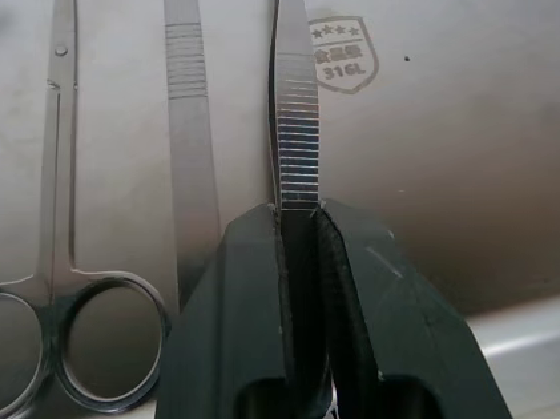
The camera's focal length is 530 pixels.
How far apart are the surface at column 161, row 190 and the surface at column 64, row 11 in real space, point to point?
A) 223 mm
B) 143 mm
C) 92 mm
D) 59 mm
D) 59 mm
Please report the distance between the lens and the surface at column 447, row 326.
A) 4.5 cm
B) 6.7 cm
B) 6.7 cm
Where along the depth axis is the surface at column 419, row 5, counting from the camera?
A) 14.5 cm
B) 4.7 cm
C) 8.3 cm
A) 14.5 cm
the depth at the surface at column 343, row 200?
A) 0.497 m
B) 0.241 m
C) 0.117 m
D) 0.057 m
C) 0.117 m
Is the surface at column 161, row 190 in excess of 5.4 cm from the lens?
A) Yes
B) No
A) Yes
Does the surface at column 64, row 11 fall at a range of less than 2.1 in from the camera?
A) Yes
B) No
B) No
